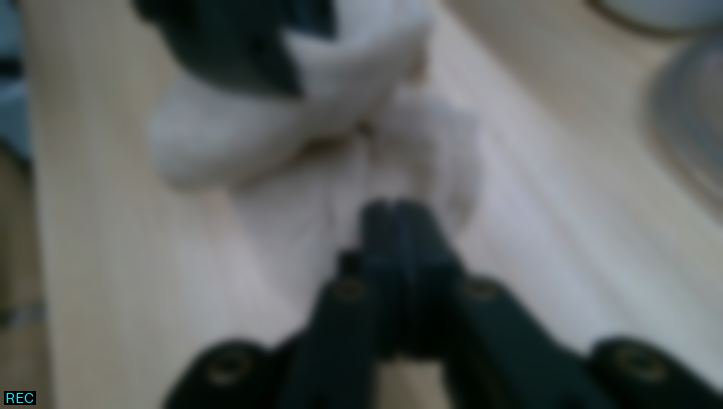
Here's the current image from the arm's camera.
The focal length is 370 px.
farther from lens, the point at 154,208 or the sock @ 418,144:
The point at 154,208.
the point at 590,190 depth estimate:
0.12 m.
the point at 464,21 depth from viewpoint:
0.15 m.
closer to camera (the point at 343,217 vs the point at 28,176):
The point at 343,217.
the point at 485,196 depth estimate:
0.12 m.
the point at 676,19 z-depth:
0.13 m.
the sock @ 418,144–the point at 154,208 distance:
0.09 m.
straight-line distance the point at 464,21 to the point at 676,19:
0.07 m.
